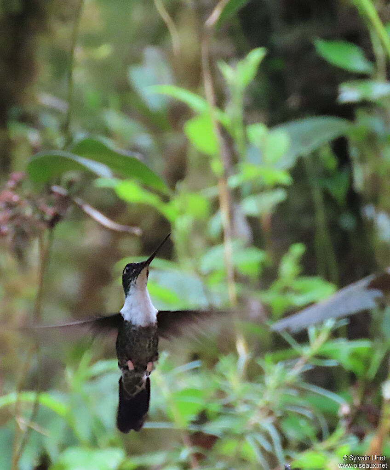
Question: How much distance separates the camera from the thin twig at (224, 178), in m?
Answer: about 0.679 m

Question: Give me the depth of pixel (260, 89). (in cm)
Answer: about 98.3 cm

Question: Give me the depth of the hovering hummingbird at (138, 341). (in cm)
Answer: about 47.8 cm

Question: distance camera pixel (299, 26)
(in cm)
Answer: about 92.2 cm

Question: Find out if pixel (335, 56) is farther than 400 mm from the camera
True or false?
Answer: true

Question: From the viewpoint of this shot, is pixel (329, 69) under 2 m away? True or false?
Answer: true

